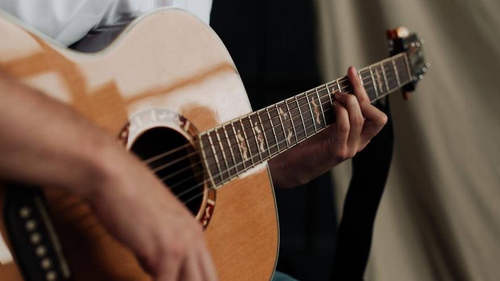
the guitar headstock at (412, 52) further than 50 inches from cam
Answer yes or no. no
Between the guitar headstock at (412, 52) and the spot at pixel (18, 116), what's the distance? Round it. 25 inches
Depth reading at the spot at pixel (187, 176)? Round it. 28 inches
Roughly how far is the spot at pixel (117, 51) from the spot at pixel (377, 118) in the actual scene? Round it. 15 inches
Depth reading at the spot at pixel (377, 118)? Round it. 35 inches
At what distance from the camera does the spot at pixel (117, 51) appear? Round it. 27 inches
